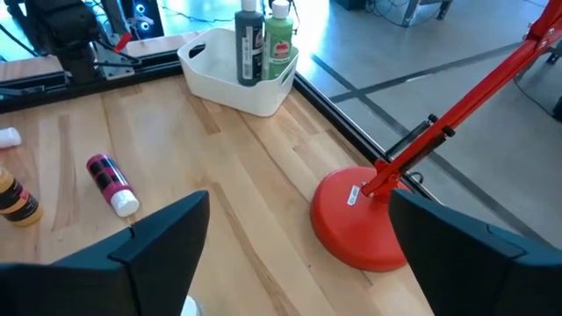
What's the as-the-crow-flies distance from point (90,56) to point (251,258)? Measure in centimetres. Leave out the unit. 45.7
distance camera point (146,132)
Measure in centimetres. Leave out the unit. 47.2
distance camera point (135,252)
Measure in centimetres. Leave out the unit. 6.1
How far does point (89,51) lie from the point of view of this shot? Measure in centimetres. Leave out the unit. 49.9
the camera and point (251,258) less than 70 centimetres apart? yes
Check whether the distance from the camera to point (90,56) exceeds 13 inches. yes
